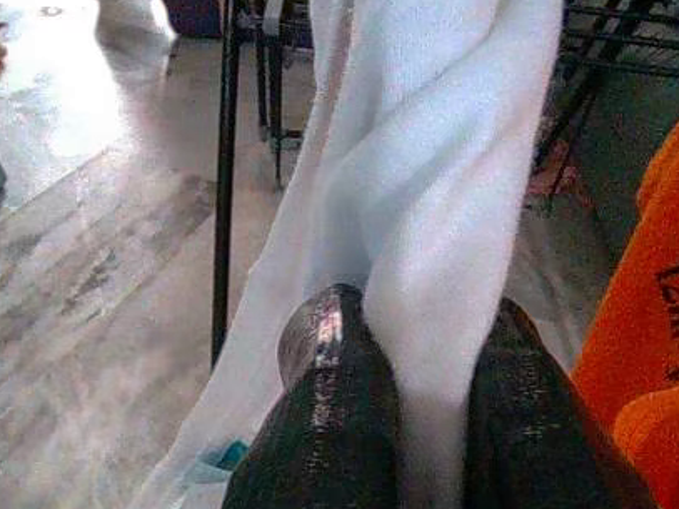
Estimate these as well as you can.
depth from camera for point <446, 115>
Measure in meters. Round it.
0.08 m
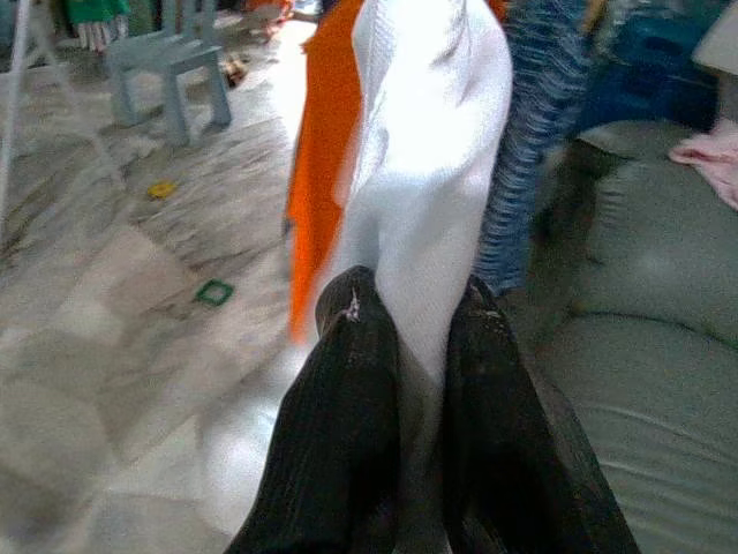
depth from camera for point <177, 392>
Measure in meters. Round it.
0.91 m
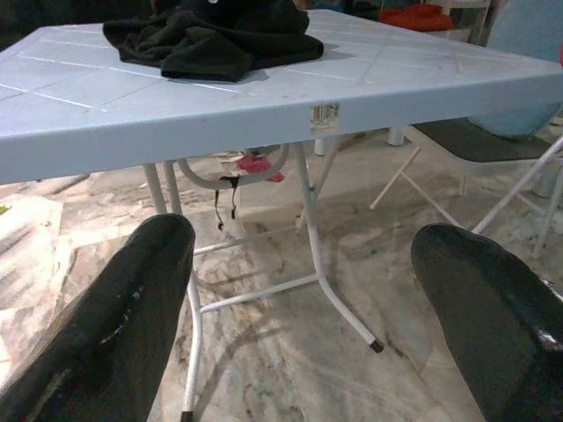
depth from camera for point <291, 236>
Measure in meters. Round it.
1.29 m
